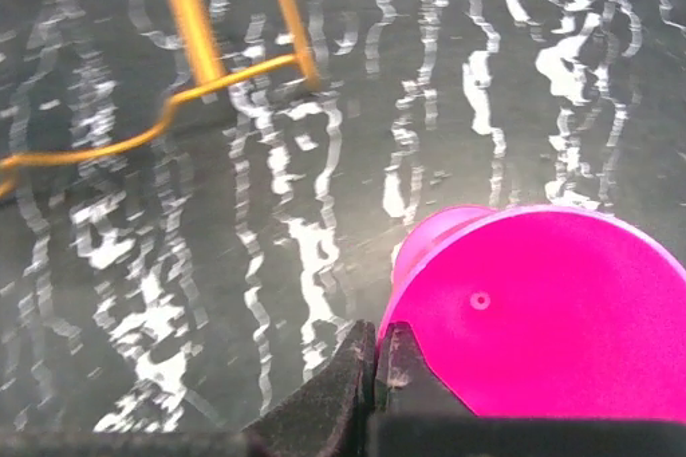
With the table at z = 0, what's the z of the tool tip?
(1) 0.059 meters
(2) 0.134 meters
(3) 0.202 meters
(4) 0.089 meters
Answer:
3
